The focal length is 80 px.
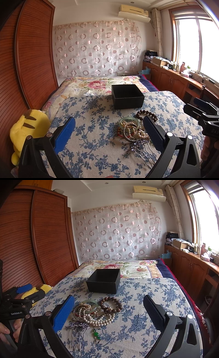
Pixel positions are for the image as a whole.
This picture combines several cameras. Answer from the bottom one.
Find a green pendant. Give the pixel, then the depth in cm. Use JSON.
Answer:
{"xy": [96, 334], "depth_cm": 18.2}

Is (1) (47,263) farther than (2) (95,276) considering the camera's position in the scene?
Yes

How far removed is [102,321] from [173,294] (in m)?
0.299

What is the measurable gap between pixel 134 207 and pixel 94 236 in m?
1.328

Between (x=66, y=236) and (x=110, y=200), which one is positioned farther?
(x=110, y=200)

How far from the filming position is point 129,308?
26.3 cm

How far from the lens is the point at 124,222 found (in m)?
1.809

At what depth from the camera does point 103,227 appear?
1.962m

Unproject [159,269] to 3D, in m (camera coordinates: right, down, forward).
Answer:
(0.743, -0.044, 1.084)

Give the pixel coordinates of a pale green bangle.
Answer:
(90,302)

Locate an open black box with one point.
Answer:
(104, 280)

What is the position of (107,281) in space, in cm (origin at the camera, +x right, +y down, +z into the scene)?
(-0.6, 4.5, 43.1)

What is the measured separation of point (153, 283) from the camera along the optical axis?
36.0 centimetres

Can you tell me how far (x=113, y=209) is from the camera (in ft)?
5.584

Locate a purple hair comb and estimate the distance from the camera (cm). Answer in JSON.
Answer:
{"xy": [77, 332], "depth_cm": 19.1}

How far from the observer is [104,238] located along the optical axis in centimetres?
208.7

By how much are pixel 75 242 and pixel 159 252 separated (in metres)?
2.361

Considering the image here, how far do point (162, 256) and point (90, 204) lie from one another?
2256 millimetres

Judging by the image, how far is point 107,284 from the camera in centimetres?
32.6

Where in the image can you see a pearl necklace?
(96, 320)

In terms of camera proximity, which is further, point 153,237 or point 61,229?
point 153,237

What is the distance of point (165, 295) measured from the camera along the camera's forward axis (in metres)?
0.277

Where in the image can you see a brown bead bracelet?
(111, 304)
